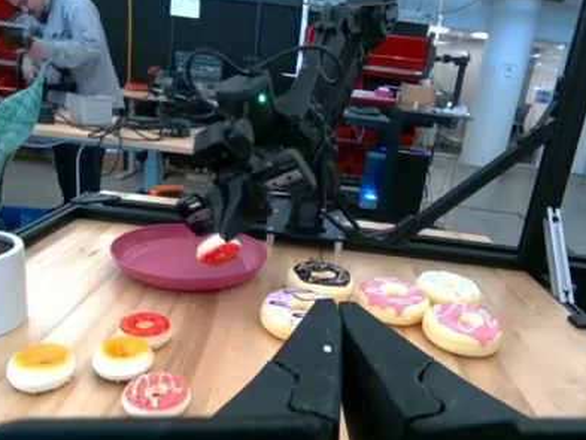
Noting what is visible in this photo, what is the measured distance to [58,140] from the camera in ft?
6.305

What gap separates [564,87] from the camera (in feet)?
2.276

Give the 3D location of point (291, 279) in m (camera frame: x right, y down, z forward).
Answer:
(-0.002, 0.072, 0.580)

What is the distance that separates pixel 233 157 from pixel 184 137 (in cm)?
161.6

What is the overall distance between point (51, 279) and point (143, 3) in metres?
3.822

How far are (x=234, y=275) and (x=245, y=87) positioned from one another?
0.746 ft

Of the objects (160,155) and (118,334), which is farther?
(160,155)

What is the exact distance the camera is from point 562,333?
561mm

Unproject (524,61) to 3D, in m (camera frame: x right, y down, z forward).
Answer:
(2.107, -1.439, 4.448)

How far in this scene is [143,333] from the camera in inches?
16.98

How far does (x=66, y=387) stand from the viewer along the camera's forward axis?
371mm

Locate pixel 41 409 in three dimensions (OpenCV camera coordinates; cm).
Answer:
(-18.4, 13.8, 34.5)

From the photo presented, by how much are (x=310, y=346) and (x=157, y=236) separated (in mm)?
624

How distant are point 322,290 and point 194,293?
14.7 centimetres

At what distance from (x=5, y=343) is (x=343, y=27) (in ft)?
1.917

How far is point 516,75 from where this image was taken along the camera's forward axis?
4.467 meters

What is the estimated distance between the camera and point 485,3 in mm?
4420

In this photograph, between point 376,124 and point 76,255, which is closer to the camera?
point 76,255

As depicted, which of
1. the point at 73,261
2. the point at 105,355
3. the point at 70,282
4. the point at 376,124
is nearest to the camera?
the point at 105,355

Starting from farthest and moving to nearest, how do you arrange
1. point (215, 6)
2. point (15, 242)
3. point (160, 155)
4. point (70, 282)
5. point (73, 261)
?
point (215, 6), point (160, 155), point (73, 261), point (70, 282), point (15, 242)

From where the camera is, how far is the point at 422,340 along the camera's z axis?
19.95 inches

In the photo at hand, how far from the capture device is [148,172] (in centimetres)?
223.1

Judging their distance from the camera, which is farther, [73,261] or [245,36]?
[245,36]
